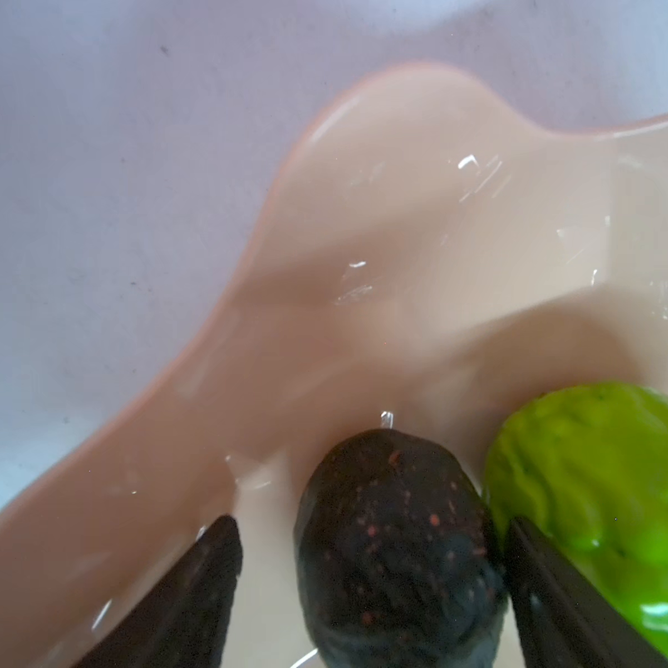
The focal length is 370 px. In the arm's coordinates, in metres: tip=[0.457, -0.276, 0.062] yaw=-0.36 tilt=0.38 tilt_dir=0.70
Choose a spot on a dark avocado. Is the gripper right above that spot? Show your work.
Dark avocado: pixel (388, 550)
Spot straight below the gripper: (367, 545)
Offset right in the picture ≈ 0.002 m
Offset up in the picture ≈ 0.008 m
Picture right, in the arm's axes = (cos(yaw), sin(yaw)) = (cos(-0.36), sin(-0.36)) = (0.936, -0.352)
Picture up, in the arm's axes = (-sin(yaw), cos(yaw)) = (0.352, 0.936)
Move = offset right · picture right + offset up · picture up = 0.002 · (0.936, -0.352) + 0.008 · (0.352, 0.936) = (0.005, 0.007) m
Target = tip + move = (0.457, -0.276) + (0.005, 0.007) = (0.462, -0.269) m
Distance to move = √(0.005² + 0.007²) = 0.009 m
Lined up (within 0.02 m)? 0.009 < 0.02, so yes
